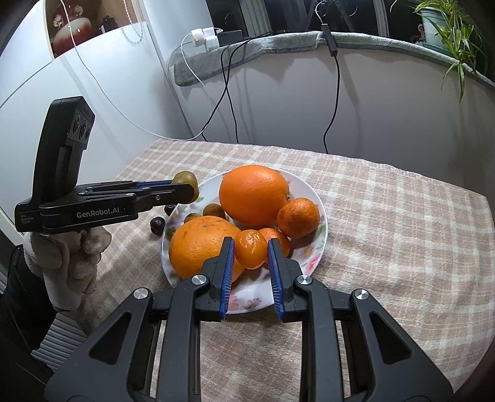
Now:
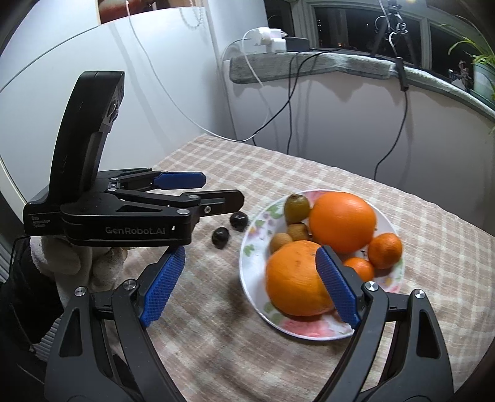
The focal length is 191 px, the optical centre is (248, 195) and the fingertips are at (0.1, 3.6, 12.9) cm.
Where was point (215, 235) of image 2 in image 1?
[152, 225]
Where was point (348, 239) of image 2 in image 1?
[252, 210]
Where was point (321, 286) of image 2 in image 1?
[204, 254]
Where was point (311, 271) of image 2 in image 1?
[195, 240]
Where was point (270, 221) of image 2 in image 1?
[191, 205]
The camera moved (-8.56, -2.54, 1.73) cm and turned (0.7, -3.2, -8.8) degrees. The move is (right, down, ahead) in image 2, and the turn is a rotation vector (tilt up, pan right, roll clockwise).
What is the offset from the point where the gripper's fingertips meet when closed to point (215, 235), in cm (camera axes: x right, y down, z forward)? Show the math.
In image 1: (152, 225)
Lens distortion: too large to triangulate
Depth by eye ≈ 23.0 cm
Right of the camera ≈ -4.1 cm
Down from the camera ≈ 5.0 cm
Offset = (right, down, depth) - fingertips = (-4.1, 5.0, 23.0) - (0.1, 3.6, 12.9) = (-4.2, 1.4, 10.1) cm
Between the fingers? no
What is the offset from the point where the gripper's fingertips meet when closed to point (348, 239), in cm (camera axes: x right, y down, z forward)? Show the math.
In image 1: (252, 210)
Lens distortion: too large to triangulate
Depth by eye ≈ 16.2 cm
Right of the camera ≈ 9.6 cm
Down from the camera ≈ 4.3 cm
Offset = (right, down, depth) - fingertips = (9.6, 4.3, 16.2) - (0.1, 3.6, 12.9) = (9.5, 0.7, 3.3) cm
Between the fingers? no
